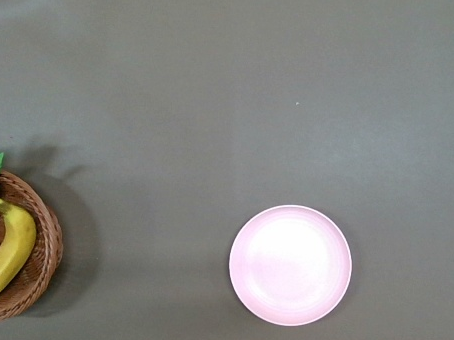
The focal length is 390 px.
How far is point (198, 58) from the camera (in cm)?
63.0
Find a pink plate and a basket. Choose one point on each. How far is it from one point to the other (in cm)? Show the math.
Pink plate: pixel (289, 261), depth ≈ 64.1 cm
Basket: pixel (29, 284), depth ≈ 63.0 cm
Difference in the image plane ≈ 42.8 cm
Depth difference = 64.1 − 63.0 = 1.1 cm
Distance = √(difference in the image plane² + depth difference²) = √(42.8² + 1.1²) = 42.8 cm
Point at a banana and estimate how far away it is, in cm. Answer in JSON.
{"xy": [14, 251], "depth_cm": 60.3}
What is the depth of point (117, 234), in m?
0.653
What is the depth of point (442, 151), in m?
0.629
